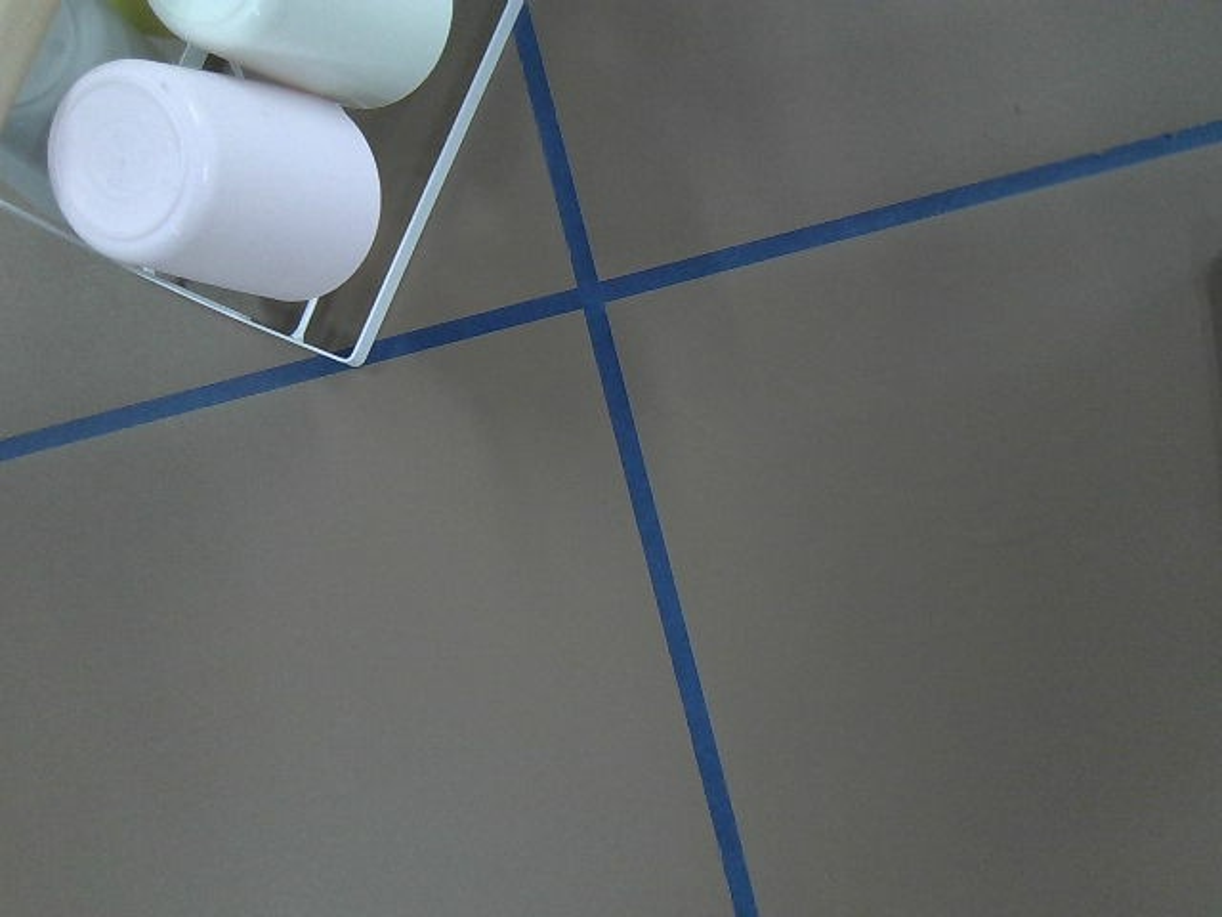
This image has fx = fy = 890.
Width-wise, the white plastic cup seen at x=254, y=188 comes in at 0.062 meters.
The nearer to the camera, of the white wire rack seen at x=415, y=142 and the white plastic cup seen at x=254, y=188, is the white plastic cup.
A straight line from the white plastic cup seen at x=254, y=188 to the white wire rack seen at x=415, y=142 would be 0.158 meters long.
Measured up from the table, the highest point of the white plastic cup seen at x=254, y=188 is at 0.164 meters.
